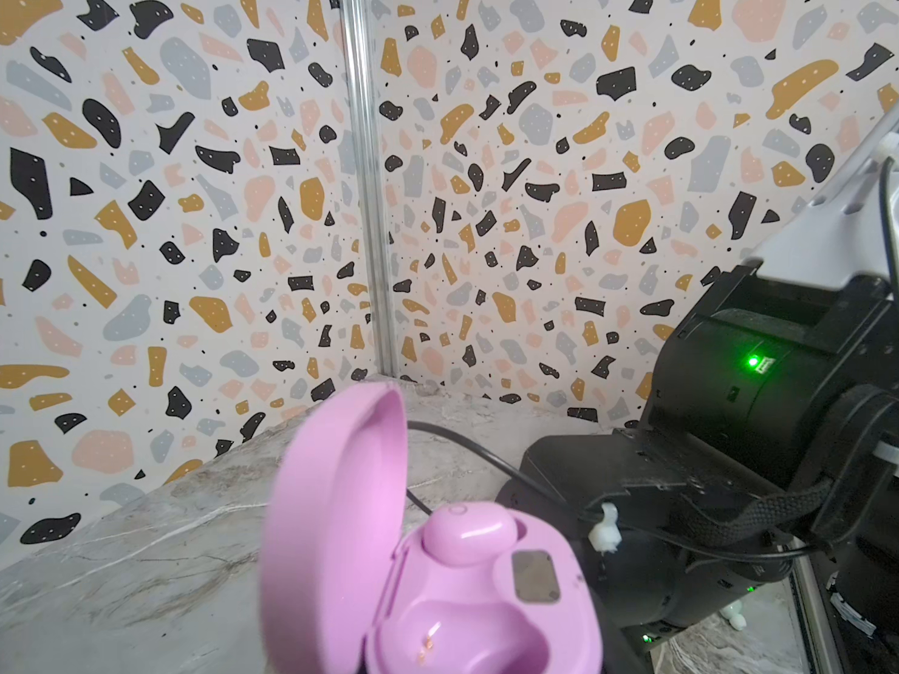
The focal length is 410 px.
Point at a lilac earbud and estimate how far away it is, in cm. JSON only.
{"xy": [468, 532], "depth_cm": 8.7}
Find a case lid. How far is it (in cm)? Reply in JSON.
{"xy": [302, 560], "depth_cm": 5.3}
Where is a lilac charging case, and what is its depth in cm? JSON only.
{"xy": [463, 611], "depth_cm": 7.3}
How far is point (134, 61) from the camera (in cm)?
45.9
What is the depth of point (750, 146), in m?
0.550
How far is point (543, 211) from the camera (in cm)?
69.4
